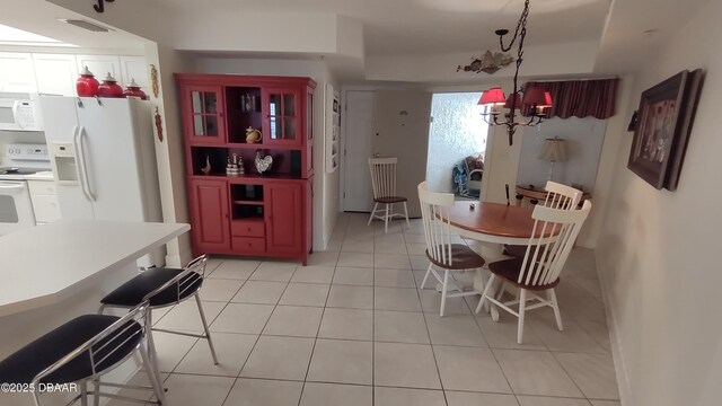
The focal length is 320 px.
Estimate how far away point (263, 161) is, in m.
3.267
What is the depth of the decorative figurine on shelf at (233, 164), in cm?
323.6
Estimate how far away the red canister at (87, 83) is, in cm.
273.2
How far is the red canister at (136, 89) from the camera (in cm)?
290.8
